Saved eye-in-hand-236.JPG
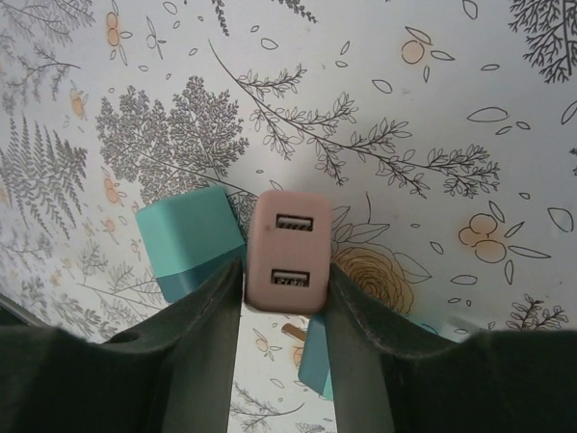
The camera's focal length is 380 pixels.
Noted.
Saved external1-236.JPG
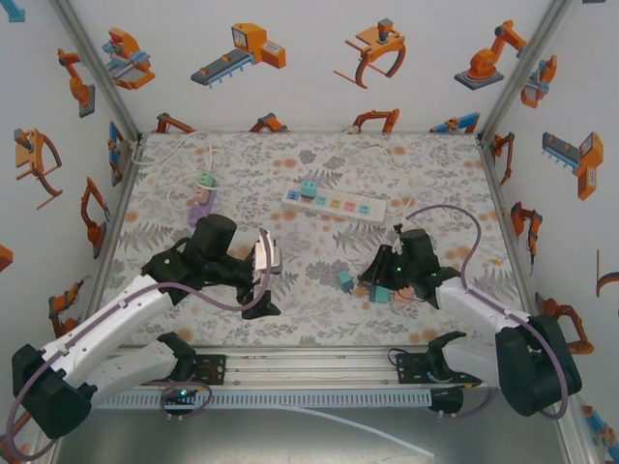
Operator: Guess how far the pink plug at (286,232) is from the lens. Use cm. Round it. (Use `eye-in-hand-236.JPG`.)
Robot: 13 centimeters.
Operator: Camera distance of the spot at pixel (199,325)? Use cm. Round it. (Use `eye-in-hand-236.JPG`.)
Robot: 8 centimeters.
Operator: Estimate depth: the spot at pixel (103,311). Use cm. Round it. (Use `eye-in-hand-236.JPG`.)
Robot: 30 centimeters.
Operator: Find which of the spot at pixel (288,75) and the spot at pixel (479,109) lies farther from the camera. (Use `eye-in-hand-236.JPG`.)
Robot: The spot at pixel (288,75).
